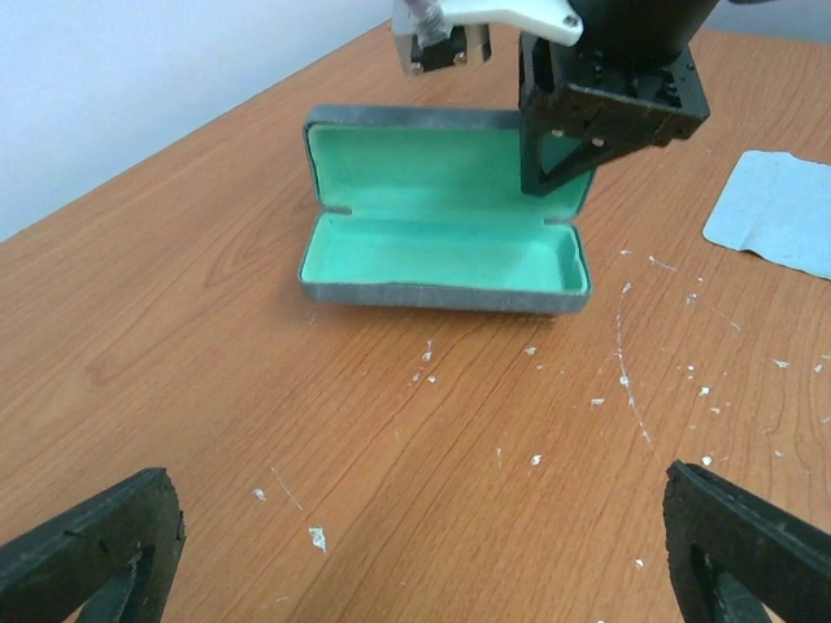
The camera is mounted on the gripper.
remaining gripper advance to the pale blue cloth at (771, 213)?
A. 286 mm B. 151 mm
A.
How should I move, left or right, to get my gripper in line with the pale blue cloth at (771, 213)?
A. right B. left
A.
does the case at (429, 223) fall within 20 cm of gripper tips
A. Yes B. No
B.
